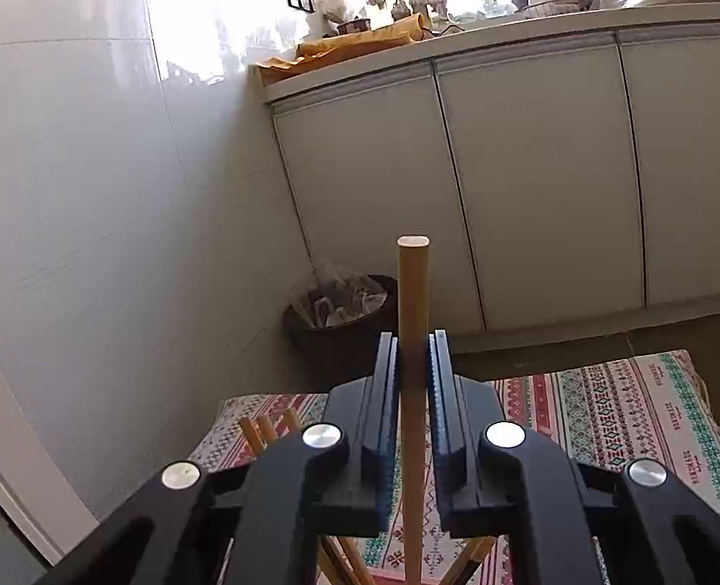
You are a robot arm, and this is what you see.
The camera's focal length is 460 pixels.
1. Length of the straight line joining point (333, 68) and point (666, 284)?
Options: 188 cm | 384 cm | 92 cm | 45 cm
92 cm
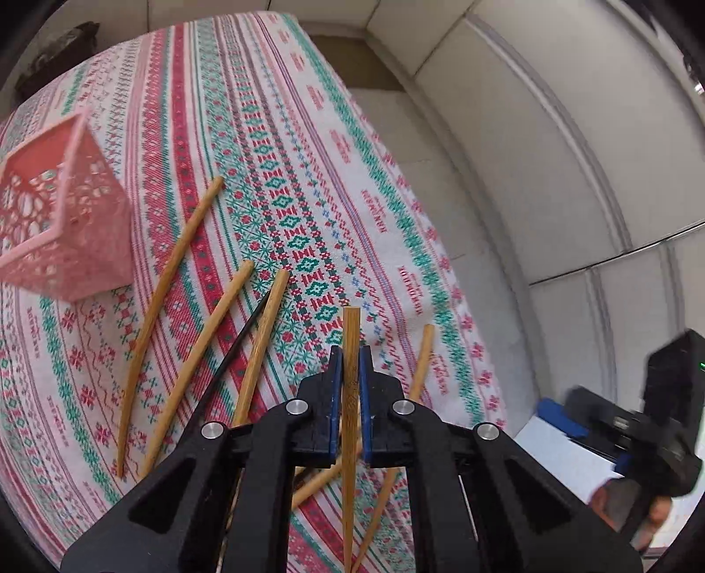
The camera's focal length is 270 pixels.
2. Length of the straight line joining point (376, 399) and point (465, 205)?
Options: 48 cm | 74 cm
74 cm
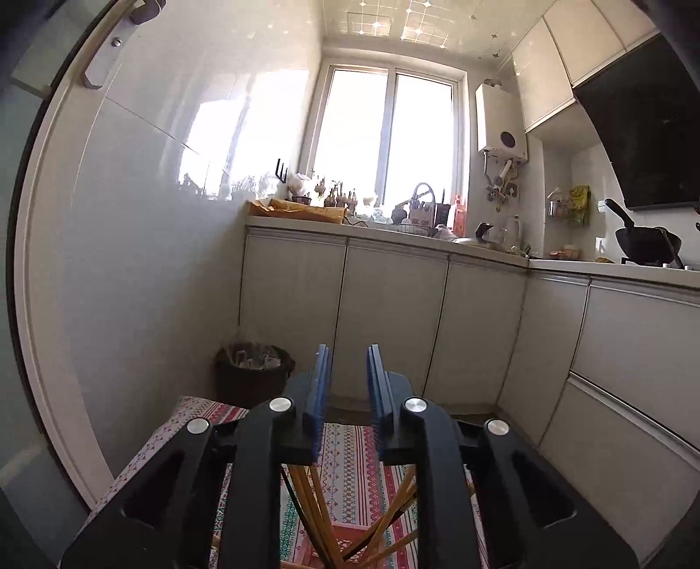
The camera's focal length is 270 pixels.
3. Length of the straight line joining point (141, 325) and point (469, 185)?
Options: 175 cm | 366 cm
175 cm
